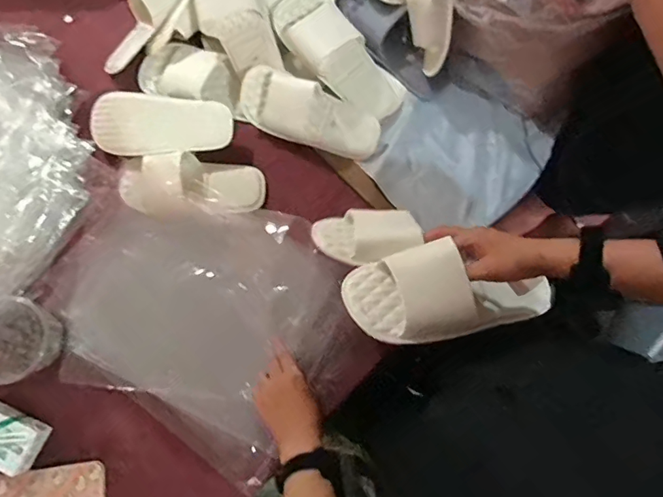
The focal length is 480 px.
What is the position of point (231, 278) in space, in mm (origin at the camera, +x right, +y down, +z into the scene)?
(-148, 44, 705)

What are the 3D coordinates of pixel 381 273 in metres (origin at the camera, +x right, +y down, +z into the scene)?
(0.060, 0.030, 0.573)

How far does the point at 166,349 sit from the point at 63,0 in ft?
2.064

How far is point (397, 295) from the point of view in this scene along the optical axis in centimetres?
54.9

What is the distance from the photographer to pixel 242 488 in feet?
2.178

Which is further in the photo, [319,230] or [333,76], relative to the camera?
[333,76]

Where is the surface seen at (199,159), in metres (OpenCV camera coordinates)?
(-0.208, -0.140, 0.751)

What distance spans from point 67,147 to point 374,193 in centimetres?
49.1

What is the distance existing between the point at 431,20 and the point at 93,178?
0.568 metres

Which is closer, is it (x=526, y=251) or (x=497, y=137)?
(x=526, y=251)

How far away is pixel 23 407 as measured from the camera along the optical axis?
26.83 inches

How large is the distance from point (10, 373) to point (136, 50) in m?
0.537

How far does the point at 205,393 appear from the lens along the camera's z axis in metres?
0.693

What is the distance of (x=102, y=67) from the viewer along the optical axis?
79.2 centimetres

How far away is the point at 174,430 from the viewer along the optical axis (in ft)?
2.260

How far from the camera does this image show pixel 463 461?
0.648 m

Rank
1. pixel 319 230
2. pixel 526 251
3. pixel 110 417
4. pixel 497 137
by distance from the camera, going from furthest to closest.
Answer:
pixel 497 137 > pixel 110 417 > pixel 319 230 > pixel 526 251

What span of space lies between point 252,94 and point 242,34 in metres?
0.096

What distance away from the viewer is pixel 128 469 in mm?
695

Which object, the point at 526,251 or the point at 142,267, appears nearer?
the point at 526,251

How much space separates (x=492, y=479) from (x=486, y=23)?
610mm

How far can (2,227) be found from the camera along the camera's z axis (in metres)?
0.685

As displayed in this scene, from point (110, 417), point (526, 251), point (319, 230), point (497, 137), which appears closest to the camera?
point (526, 251)
